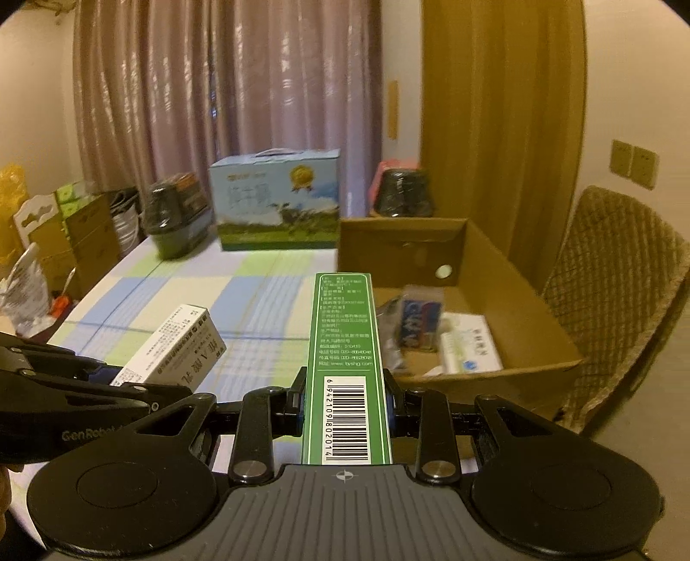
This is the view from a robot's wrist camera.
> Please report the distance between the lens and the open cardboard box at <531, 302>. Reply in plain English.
The open cardboard box at <531, 302> is at a depth of 0.308 m.
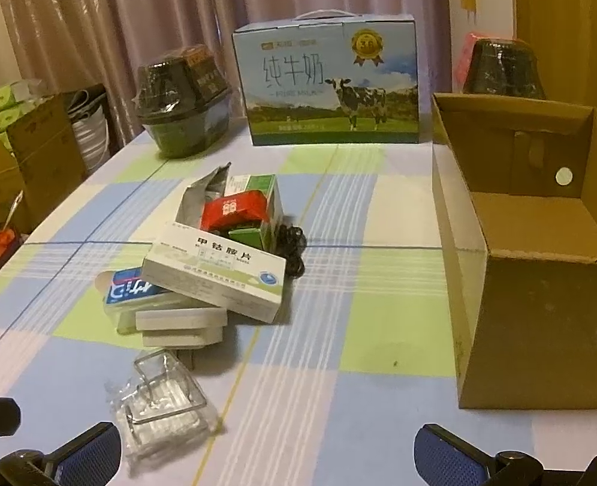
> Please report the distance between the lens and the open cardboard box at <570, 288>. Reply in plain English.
The open cardboard box at <570, 288> is at a depth of 0.200 m.
